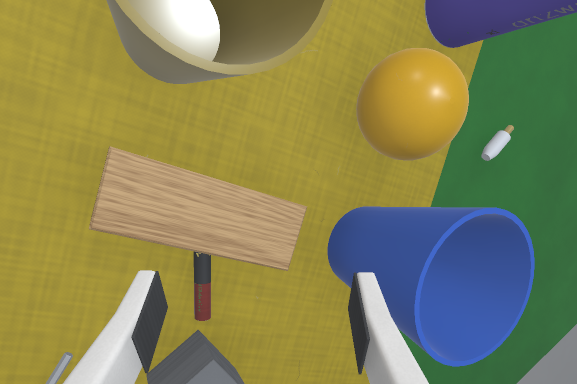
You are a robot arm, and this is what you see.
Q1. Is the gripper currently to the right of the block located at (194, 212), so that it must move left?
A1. yes

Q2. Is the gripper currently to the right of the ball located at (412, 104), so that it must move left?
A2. no

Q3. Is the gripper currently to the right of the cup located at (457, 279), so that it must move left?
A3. no

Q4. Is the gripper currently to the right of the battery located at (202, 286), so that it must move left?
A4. yes

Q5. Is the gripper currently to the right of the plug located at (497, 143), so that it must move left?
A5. no

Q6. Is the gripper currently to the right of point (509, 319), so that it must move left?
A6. no

